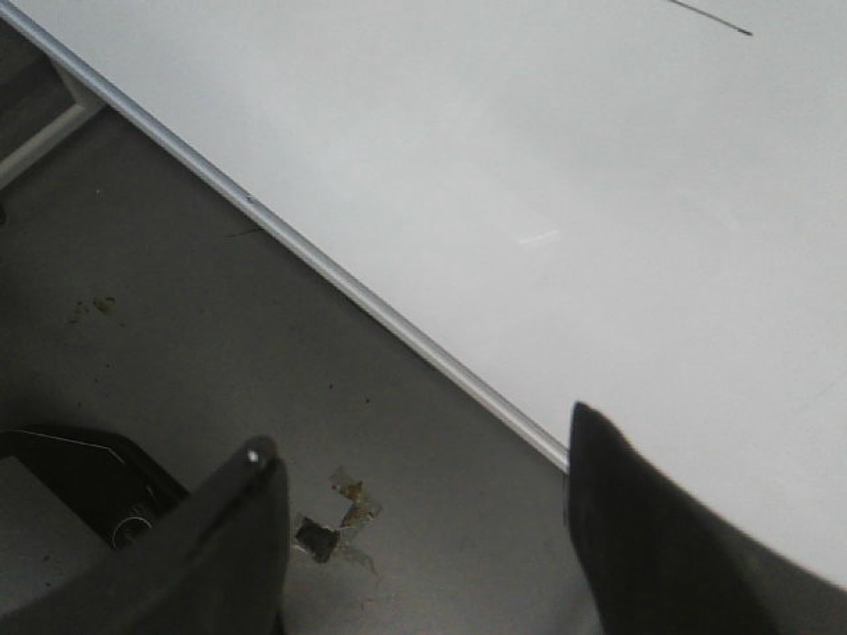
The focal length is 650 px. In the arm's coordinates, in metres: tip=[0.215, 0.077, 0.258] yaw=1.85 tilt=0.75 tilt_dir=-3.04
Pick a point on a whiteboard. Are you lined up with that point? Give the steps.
Whiteboard: at (584, 197)
Spot straight below the gripper: (335, 555)
Offset right in the picture ≈ 0.114 m
Offset up in the picture ≈ 0.170 m
Picture right, in the arm's axes = (cos(yaw), sin(yaw)) = (cos(1.85), sin(1.85)) = (-0.276, 0.961)
Picture up, in the arm's axes = (-sin(yaw), cos(yaw)) = (-0.961, -0.276)
Move = offset right × picture right + offset up × picture up = 0.114 × (-0.276, 0.961) + 0.170 × (-0.961, -0.276) = (-0.195, 0.063) m
New position = tip + move = (0.215, 0.077) + (-0.195, 0.063) = (0.020, 0.140) m
Distance to move = √((-0.195)² + 0.063²) = 0.205 m
Lined up (within 0.02 m)? 0.205 ≥ 0.02, so no
